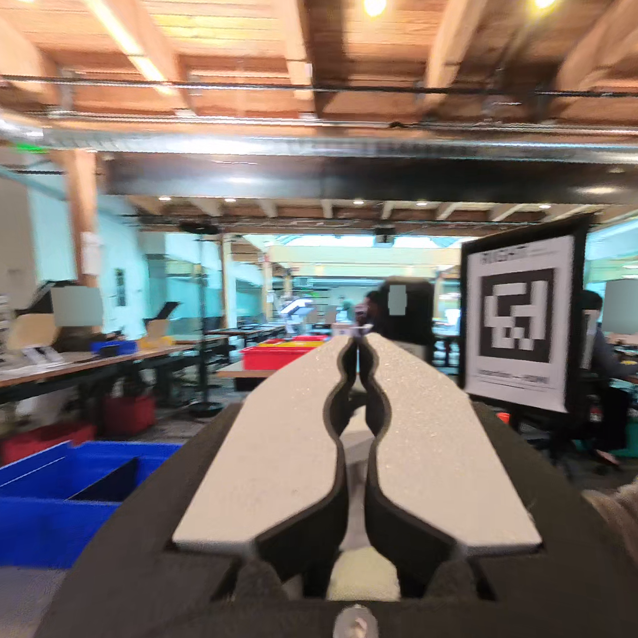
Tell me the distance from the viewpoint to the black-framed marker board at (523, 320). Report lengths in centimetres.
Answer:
Looks like 61.8 cm.
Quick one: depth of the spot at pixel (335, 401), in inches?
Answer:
Around 3.7 in.
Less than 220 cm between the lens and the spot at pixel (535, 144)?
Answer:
No.
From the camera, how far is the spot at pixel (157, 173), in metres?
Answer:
About 4.809 m.
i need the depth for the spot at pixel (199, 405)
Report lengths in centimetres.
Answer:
The depth is 407.9 cm.
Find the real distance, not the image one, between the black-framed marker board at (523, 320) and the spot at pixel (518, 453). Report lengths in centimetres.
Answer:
About 62.8 cm apart.
